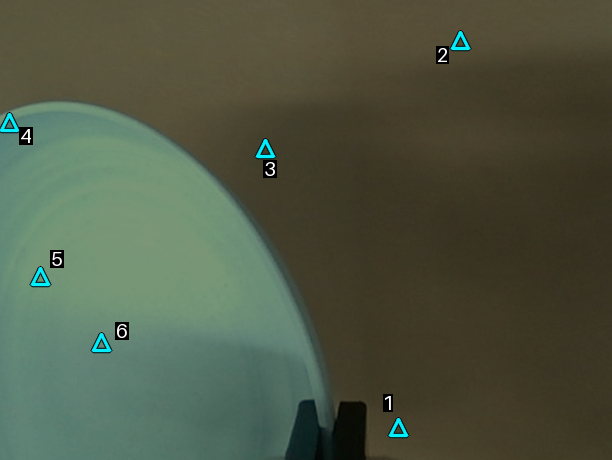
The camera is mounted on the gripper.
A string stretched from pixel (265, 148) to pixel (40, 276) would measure 0.207 meters.
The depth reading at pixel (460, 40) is 0.294 meters.
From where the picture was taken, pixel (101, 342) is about 0.203 meters away.
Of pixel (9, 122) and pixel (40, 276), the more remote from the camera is pixel (40, 276).
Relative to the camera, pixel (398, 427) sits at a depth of 0.392 meters.
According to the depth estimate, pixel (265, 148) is 0.391 meters from the camera.
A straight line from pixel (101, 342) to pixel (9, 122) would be 0.077 meters long.
